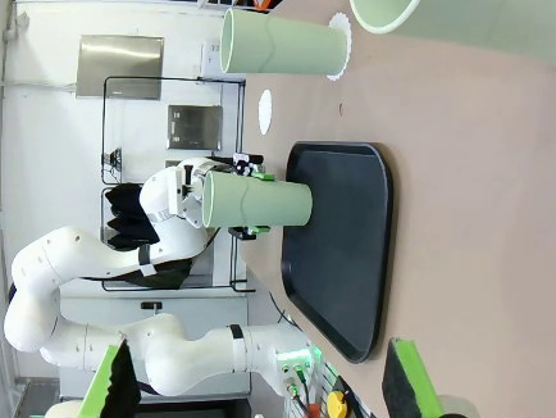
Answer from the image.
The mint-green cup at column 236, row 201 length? The longest visible dimension of the mint-green cup at column 236, row 201 is 0.165 meters.
